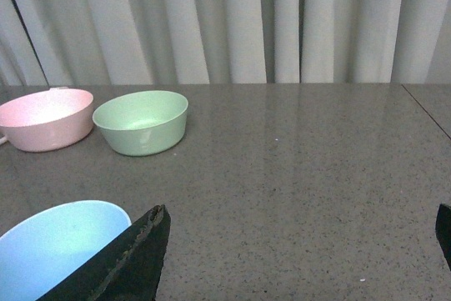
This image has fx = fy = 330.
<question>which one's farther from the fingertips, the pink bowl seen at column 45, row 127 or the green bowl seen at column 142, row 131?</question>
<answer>The pink bowl</answer>
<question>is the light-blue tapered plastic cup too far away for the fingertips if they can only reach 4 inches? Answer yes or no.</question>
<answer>Yes</answer>
